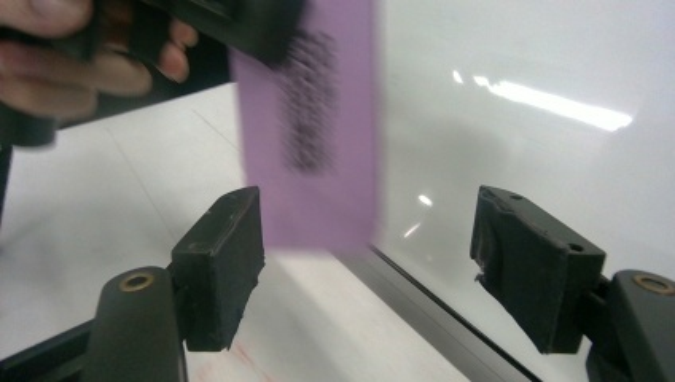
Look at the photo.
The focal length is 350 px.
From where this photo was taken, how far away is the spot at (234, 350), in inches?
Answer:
7.4 in or so.
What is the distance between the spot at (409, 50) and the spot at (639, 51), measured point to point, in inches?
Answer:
That's roughly 4.4 in.
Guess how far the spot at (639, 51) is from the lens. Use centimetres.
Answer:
Its depth is about 14.1 cm.
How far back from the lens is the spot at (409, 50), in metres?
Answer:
Its depth is about 0.214 m.
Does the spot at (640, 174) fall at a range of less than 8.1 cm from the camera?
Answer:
no
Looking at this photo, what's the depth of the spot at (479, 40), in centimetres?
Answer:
It's 18.6 cm away.
